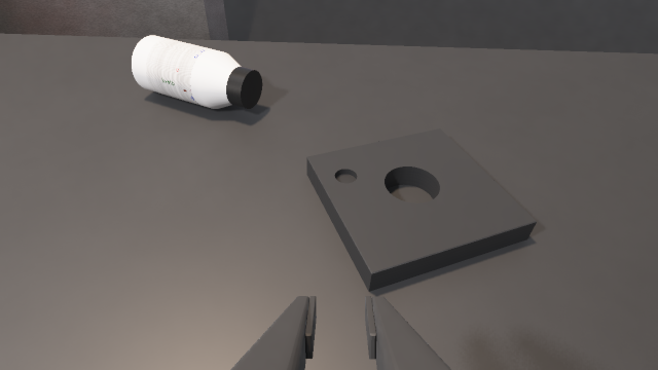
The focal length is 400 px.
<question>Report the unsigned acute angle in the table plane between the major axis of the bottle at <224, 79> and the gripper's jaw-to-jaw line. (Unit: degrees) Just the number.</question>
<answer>24</answer>
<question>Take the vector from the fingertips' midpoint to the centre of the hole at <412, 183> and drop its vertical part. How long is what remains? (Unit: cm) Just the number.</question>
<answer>13.7</answer>
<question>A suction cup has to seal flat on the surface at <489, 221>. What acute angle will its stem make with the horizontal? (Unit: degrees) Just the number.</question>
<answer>90</answer>
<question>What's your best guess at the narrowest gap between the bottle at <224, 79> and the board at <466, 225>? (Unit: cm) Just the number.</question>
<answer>7.9</answer>
